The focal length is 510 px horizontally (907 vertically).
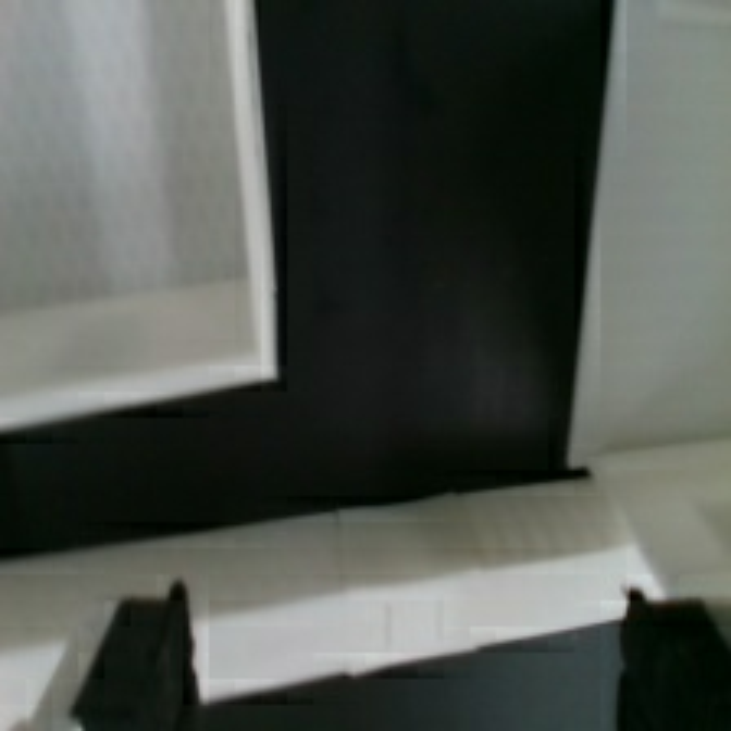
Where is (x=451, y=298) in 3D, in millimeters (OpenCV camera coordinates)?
(32, -13, 201)

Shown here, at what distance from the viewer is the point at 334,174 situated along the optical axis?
182mm

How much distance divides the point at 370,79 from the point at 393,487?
9.4 cm

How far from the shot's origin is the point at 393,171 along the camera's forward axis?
186 mm

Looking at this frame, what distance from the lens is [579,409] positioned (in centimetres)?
22.3

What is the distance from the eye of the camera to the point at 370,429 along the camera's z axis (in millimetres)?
208

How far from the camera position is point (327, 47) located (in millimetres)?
173

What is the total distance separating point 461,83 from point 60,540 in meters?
0.177

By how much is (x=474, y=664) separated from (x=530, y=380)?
84 mm

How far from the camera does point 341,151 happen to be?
18.1cm

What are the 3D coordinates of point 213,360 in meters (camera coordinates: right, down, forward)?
(-0.044, 0.000, 0.146)

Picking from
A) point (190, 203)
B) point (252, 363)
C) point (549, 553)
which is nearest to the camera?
point (252, 363)

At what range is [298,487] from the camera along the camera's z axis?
0.686 ft

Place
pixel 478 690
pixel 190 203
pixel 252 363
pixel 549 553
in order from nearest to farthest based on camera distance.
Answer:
1. pixel 252 363
2. pixel 190 203
3. pixel 549 553
4. pixel 478 690

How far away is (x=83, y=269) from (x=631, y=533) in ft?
0.686

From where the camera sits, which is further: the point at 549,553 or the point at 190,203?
the point at 549,553

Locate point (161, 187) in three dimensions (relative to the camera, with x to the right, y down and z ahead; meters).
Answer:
(-0.069, -0.032, 0.170)

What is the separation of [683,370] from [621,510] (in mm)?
50

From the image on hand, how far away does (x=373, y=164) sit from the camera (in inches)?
7.25

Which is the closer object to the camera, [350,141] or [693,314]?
[350,141]

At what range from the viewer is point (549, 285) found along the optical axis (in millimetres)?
207

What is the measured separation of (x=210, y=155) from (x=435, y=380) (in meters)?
0.098

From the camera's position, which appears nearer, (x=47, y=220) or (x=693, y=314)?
(x=47, y=220)
